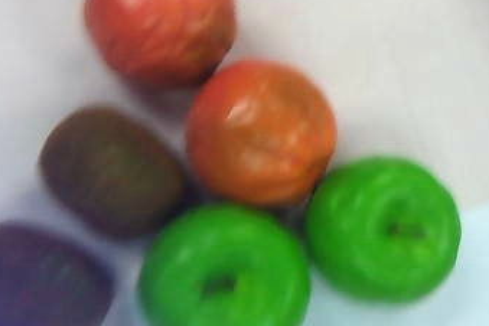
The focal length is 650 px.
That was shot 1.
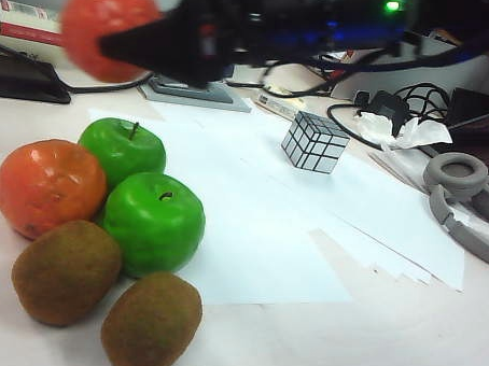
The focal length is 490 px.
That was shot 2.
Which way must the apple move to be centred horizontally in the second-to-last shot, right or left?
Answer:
Left.
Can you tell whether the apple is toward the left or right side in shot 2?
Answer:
Left.
